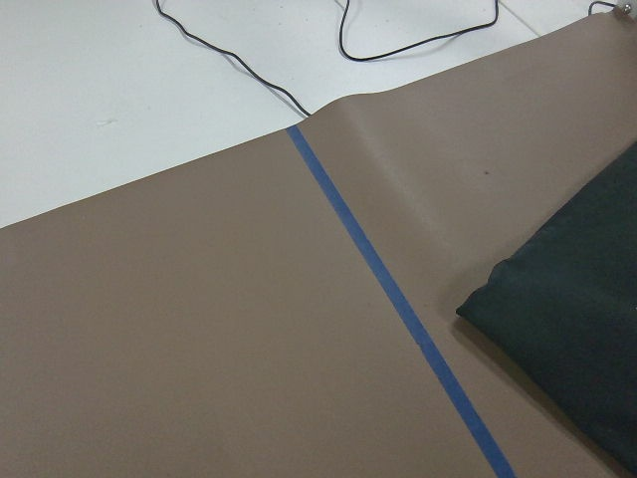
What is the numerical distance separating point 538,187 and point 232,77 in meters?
0.40

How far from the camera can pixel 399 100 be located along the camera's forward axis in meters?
0.41

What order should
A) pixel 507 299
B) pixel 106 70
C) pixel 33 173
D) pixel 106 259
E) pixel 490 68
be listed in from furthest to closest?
pixel 106 70, pixel 33 173, pixel 490 68, pixel 106 259, pixel 507 299

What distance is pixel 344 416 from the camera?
0.912 ft

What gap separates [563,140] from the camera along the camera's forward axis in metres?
0.39

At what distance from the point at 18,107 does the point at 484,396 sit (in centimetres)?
60.0

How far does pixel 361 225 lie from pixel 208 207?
0.12 meters

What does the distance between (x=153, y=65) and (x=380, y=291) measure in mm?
460

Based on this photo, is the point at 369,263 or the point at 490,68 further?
the point at 490,68

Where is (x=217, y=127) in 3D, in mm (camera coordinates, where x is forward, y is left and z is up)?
(541, 119, 133)

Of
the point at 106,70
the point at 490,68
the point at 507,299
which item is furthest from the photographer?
the point at 106,70

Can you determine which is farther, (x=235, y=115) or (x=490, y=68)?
(x=235, y=115)

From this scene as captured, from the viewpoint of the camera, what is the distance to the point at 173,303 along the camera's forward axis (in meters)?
0.32

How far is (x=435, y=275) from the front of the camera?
32.5 cm

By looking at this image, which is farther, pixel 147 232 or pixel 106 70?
pixel 106 70

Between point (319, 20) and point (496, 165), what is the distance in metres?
0.39

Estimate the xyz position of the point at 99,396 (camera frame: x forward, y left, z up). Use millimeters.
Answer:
(285, 136, -96)

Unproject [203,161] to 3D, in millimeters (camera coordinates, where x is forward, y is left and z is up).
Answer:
(378, 94, 65)

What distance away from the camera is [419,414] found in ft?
0.91

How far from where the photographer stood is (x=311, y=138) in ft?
1.28

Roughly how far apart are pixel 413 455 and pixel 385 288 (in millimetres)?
106

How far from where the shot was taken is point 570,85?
1.382 ft

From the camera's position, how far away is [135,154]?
0.52 m
